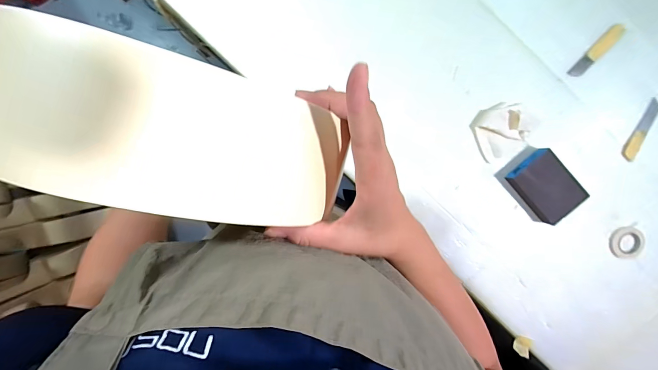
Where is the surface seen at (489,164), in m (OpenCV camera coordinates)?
(0.247, -0.031, 0.484)

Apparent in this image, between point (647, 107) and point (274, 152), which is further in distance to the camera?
point (647, 107)

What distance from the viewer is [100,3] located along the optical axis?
3.714 feet

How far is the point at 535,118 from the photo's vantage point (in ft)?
1.556

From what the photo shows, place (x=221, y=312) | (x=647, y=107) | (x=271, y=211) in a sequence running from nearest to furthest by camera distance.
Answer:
(x=221, y=312)
(x=271, y=211)
(x=647, y=107)

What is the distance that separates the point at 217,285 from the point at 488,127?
0.450 meters

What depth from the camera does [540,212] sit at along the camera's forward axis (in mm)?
461

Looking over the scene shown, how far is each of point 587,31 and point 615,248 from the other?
1.095 ft

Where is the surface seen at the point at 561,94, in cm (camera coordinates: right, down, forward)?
(35.5, -13.7, 47.9)

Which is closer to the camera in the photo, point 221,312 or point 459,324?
point 221,312

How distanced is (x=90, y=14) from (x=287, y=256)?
144.7 centimetres

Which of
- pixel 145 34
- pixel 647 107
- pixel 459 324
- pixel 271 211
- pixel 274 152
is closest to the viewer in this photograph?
pixel 274 152

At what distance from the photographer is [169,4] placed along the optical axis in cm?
46.9

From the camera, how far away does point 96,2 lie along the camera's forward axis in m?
1.125

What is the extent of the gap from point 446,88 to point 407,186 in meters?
0.169

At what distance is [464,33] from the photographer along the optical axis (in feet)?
1.512

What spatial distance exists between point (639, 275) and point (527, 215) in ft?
0.609

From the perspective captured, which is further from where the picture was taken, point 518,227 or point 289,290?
point 518,227

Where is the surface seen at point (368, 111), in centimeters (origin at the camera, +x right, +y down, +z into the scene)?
(2.1, -4.0, 17.2)

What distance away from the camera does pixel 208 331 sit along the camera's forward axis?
152 mm

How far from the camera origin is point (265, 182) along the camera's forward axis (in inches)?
8.32

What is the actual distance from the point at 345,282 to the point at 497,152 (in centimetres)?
39.8

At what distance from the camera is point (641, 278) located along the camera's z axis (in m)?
0.475
